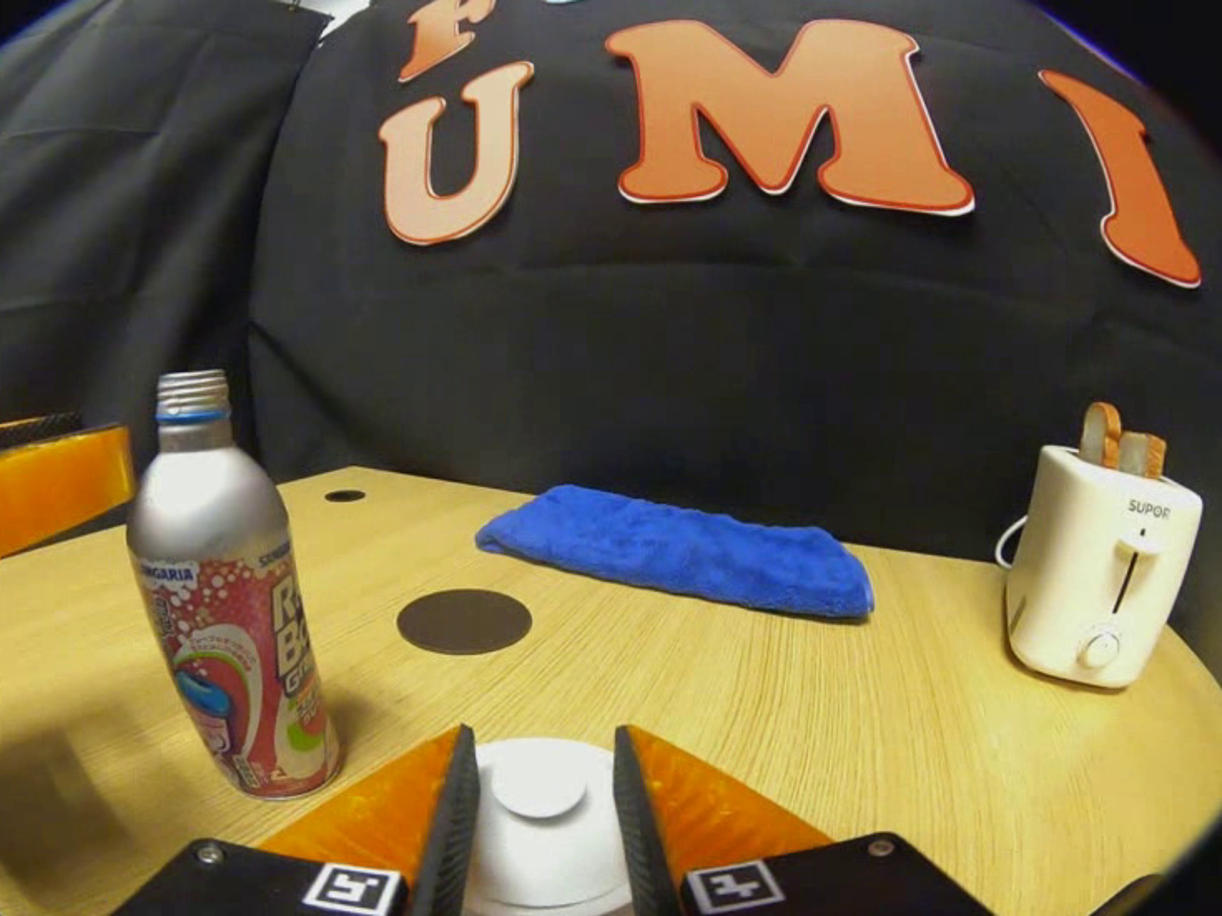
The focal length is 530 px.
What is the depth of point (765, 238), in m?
0.407
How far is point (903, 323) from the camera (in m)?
0.364
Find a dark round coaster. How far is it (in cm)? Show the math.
Position in the image: (464, 620)
Endpoints: (396, 621), (531, 621)
Size in the image = 531 - 396 = 135 px
True size ≈ 9.2 cm
Distance = focal length × true size / size in the image = 530 × 9.2 / 135 = 36.1 cm
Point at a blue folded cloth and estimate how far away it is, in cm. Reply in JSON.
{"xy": [684, 552], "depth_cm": 43.4}
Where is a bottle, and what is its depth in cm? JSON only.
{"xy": [225, 607], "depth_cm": 15.3}
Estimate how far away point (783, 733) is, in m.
0.225
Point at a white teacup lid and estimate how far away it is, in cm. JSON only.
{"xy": [549, 873], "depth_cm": 10.2}
